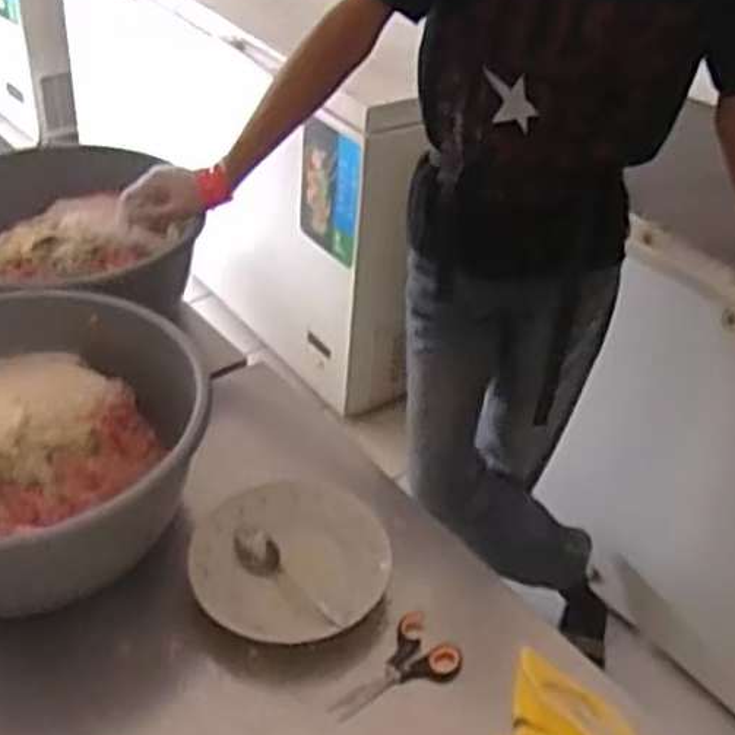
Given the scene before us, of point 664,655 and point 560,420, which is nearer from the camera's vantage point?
point 560,420

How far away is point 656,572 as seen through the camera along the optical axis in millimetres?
1749

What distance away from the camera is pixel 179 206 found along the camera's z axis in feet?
4.021

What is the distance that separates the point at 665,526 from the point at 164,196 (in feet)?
3.570

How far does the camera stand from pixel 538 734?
693 mm

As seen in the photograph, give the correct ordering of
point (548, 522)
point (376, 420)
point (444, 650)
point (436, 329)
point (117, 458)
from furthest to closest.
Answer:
point (376, 420) > point (548, 522) > point (436, 329) > point (117, 458) > point (444, 650)

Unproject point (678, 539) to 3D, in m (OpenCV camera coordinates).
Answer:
(0.575, 0.318, 1.697)

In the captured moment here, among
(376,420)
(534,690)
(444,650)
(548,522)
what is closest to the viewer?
(534,690)

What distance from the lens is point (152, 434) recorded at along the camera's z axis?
104.0 centimetres

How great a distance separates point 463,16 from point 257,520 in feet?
2.107

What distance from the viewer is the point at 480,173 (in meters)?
1.221

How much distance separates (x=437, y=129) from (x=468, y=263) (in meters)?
0.200

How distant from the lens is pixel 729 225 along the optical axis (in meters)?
1.395

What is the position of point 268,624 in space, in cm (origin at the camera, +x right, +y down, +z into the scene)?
(-9.4, 24.4, 88.1)

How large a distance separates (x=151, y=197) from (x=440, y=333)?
0.470 m

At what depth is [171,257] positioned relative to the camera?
1.242m

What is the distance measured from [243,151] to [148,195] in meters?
0.138

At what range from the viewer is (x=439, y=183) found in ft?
4.125

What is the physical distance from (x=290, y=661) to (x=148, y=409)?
332 millimetres

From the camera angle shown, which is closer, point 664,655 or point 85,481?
point 85,481

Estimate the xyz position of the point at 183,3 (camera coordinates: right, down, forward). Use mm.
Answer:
(-475, -939, 2350)

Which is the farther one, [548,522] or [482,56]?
[548,522]

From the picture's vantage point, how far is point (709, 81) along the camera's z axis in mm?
1167
